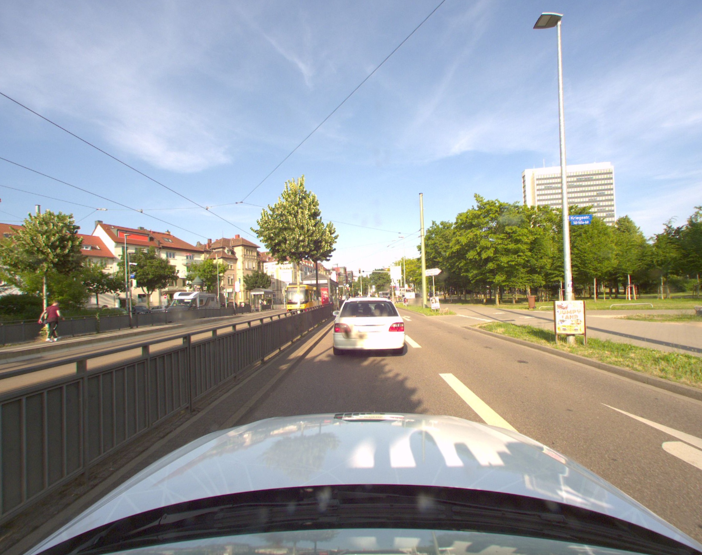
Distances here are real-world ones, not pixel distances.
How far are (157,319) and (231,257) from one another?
61.1m

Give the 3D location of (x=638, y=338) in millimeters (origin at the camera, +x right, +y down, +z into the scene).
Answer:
(7861, 1651, 8392)

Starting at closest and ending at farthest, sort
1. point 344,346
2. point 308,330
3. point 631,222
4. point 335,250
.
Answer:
point 344,346, point 308,330, point 335,250, point 631,222

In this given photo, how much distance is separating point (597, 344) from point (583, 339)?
0.38 metres

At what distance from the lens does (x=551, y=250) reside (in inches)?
1012

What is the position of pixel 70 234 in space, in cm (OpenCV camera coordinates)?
(-1317, -196, 1500)

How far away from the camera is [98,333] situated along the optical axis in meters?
16.3

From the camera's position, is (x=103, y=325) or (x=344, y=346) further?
(x=103, y=325)

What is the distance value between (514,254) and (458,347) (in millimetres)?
24184

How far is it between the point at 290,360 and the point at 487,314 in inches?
615

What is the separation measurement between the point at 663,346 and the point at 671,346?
0.13 m

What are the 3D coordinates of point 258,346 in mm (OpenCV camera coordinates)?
(-1888, 1386, 6354)

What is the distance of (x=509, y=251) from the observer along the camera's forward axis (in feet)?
92.4

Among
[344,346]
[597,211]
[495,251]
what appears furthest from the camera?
[597,211]

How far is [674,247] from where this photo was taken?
2953 centimetres

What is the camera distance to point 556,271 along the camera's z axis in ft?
91.6

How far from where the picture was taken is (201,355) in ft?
13.6

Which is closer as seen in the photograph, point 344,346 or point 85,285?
point 344,346

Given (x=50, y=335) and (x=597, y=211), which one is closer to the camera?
(x=50, y=335)

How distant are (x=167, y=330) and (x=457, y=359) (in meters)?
16.9

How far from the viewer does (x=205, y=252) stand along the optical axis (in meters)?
79.3

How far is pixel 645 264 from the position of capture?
1112 inches

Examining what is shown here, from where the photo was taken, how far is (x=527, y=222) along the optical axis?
26.1 meters
